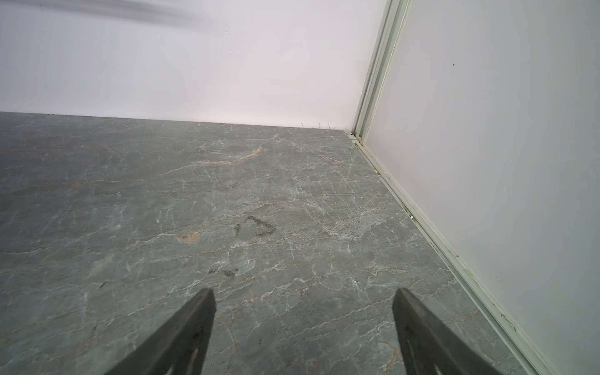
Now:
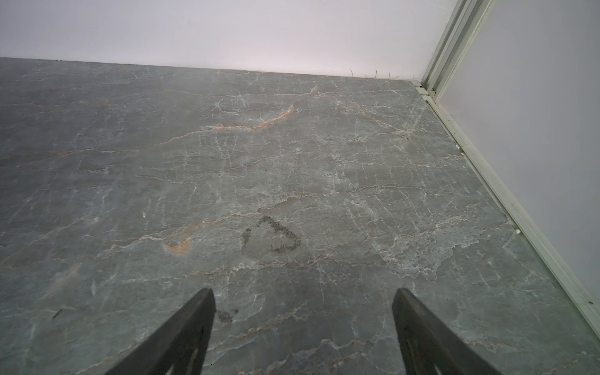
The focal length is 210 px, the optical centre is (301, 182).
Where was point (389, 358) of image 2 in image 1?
[335, 283]
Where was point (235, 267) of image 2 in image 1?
[232, 246]
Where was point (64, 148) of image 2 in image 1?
[76, 180]
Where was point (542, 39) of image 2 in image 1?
[407, 106]
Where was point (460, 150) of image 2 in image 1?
[377, 172]
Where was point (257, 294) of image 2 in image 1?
[249, 259]
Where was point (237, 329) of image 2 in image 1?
[239, 279]
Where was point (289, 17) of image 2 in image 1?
[256, 88]
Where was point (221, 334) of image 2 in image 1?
[228, 283]
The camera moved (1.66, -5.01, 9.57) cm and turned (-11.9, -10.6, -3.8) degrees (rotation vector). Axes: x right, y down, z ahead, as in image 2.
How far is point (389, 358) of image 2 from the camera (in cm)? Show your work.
In image 1: (335, 283)
Lens distortion: small, but non-square pixels can throw off triangulation
Estimated depth ≈ 13.7 cm
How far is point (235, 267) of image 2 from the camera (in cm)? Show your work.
In image 1: (232, 246)
Lens distortion: small
Without the rotation = (232, 246) rotated by (11.9, 10.6, 3.8) degrees = (273, 196)
Disparity in y = 196 - 267 = -71 px
Pixels from centre = 196 - 182 = 14 px
Depth = (focal length · move down - pixels from centre · move ahead) / disparity = (210 · (-5.01) - 14 · 9.57) / (-71) = (-1052.1 - 133.98) / (-71) = -1186.08 / (-71) = 16.7 cm
